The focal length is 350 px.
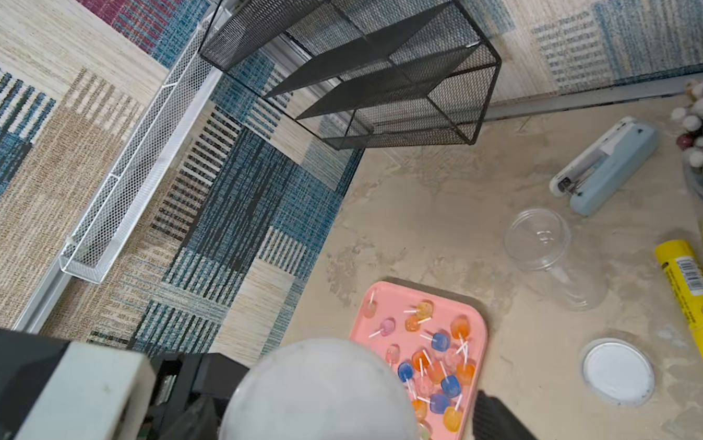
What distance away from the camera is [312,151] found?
2.655ft

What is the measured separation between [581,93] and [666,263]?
10.18 inches

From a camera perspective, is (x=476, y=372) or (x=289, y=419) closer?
(x=289, y=419)

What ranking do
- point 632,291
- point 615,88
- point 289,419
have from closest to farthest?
point 289,419
point 632,291
point 615,88

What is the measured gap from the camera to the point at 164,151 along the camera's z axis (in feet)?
1.81

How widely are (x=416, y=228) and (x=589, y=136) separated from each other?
0.859ft

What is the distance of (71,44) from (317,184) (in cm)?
48.8

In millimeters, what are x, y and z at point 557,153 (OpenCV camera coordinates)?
(267, -80, 461)

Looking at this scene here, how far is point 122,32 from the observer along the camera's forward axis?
57.6cm

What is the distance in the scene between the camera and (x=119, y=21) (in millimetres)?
572

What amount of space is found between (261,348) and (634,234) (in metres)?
0.69

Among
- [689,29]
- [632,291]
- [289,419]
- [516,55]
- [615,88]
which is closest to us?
[289,419]

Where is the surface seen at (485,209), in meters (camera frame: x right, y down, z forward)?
(0.191, -0.013, 0.505)

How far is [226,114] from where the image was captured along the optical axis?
2.258 feet

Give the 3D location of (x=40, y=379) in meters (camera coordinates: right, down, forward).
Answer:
(-0.084, 0.040, 0.093)

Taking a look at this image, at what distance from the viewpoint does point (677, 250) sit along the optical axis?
1.029ft

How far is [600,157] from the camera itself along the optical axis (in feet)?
1.30

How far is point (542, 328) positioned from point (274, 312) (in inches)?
22.16

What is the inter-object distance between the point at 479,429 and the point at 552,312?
1.133 ft

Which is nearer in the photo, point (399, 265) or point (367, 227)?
point (399, 265)

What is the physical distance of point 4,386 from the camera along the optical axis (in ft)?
0.29

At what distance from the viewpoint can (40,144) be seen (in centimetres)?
52.9

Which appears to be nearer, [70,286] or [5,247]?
[5,247]
